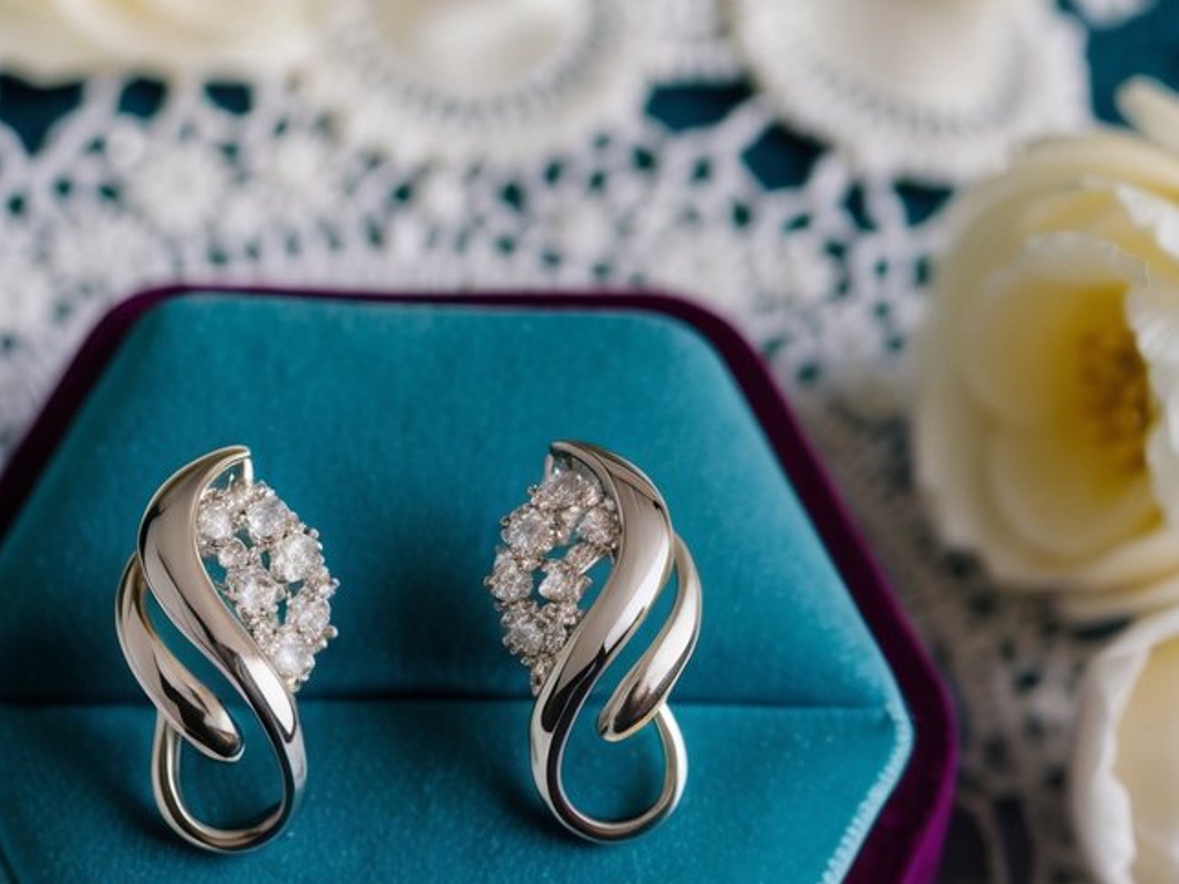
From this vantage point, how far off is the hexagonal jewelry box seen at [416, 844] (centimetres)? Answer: 18.2 cm
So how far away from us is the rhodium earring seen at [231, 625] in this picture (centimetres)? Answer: 17.3 cm
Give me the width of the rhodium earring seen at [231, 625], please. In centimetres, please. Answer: 1.2 cm
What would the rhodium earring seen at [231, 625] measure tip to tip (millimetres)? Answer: 22 mm
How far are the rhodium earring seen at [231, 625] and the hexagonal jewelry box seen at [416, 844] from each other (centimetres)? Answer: 1.8 cm
